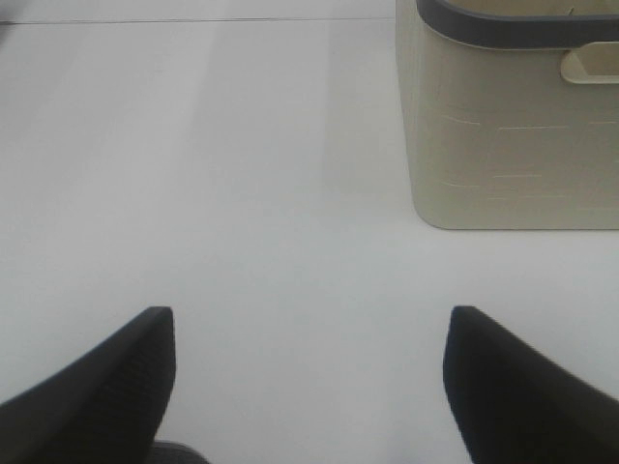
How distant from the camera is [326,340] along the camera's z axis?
15.29 inches

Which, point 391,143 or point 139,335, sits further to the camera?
point 391,143

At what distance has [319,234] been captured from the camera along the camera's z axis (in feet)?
1.501

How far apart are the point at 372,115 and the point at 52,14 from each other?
540 mm

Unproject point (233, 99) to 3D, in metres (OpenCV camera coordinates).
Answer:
(-0.093, -0.143, 0.595)

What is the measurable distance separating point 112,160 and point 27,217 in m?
0.101

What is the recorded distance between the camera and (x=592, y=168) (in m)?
0.370

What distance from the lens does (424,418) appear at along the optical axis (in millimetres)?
347

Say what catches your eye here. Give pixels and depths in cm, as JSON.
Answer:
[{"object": "bare white table", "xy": [243, 192], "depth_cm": 49.6}, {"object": "beige bin", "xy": [513, 127], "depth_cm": 33.9}]

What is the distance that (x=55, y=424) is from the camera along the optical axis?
0.069 metres

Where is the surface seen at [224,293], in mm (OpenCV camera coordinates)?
(-74, 68, 422)

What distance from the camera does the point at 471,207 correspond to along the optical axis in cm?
41.8

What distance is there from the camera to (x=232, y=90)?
1.990ft

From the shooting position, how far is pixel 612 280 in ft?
1.339

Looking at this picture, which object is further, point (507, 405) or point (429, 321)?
point (429, 321)

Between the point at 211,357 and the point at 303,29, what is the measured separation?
0.490m

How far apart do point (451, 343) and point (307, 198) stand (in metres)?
0.375

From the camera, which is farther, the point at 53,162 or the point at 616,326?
the point at 53,162
